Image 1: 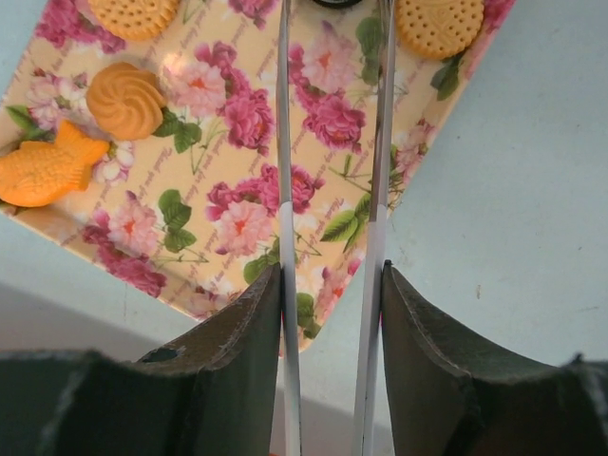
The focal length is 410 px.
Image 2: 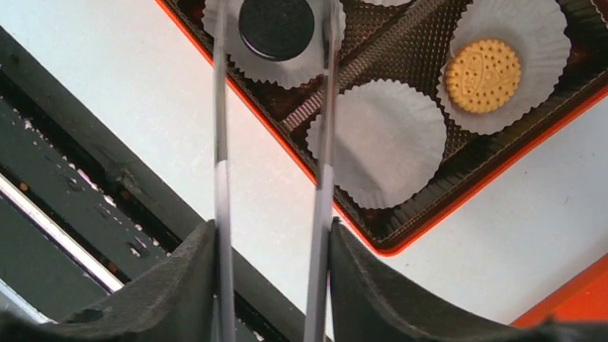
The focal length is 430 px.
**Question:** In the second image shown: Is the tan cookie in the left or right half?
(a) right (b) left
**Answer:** a

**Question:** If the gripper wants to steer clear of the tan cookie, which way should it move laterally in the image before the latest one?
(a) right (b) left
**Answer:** b

